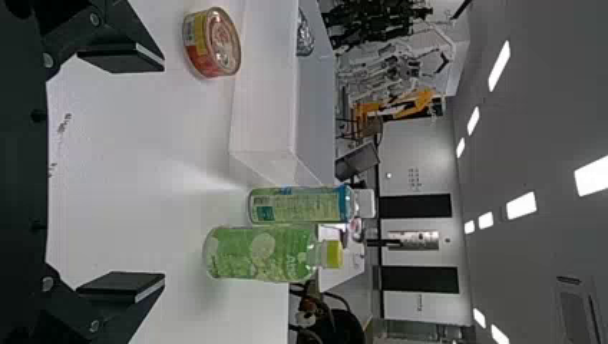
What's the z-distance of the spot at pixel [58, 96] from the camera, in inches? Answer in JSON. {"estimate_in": 8.0}
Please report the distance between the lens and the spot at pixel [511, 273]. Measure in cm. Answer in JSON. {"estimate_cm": 476.1}
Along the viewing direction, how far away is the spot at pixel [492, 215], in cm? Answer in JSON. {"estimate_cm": 547.6}
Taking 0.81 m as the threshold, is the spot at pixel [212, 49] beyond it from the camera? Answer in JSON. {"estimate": false}
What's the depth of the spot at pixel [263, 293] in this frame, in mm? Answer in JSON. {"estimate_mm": 473}
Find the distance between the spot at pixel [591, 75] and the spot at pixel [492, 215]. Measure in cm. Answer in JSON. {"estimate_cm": 315.5}
